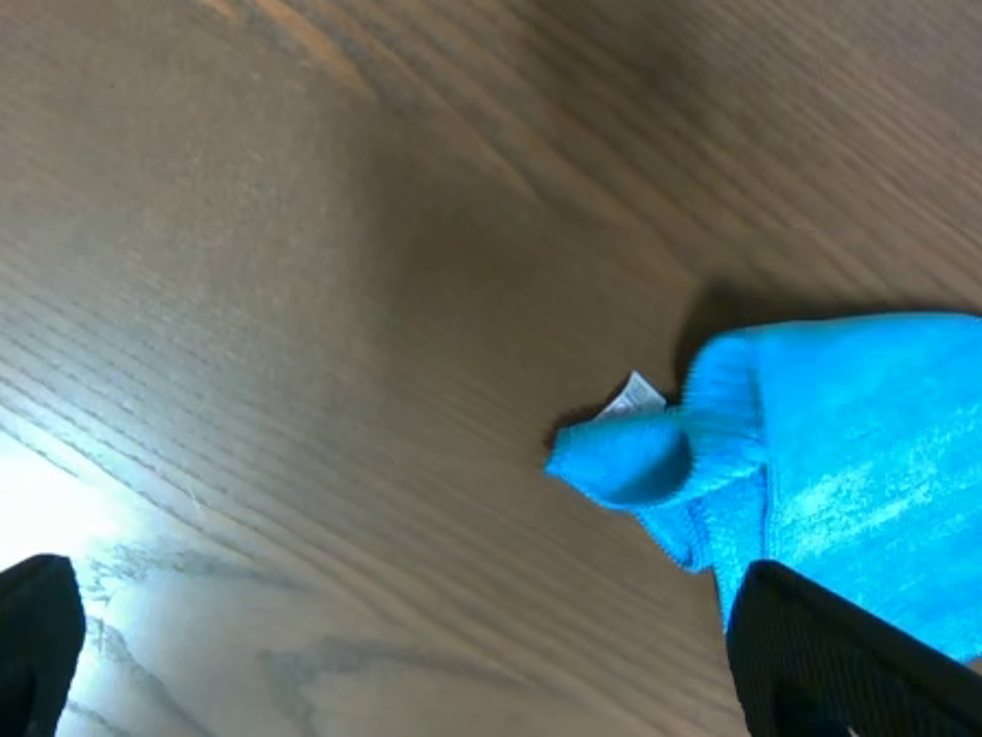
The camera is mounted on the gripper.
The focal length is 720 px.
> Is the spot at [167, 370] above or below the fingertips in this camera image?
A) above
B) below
A)
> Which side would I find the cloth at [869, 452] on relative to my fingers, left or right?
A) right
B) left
A)
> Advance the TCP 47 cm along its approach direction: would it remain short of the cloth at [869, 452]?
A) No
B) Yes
A)
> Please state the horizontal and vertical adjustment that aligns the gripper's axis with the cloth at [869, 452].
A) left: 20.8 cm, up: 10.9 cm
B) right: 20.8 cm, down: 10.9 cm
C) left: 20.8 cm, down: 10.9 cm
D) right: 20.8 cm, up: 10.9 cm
B)
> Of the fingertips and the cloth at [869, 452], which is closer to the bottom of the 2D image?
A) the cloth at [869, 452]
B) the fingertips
B)
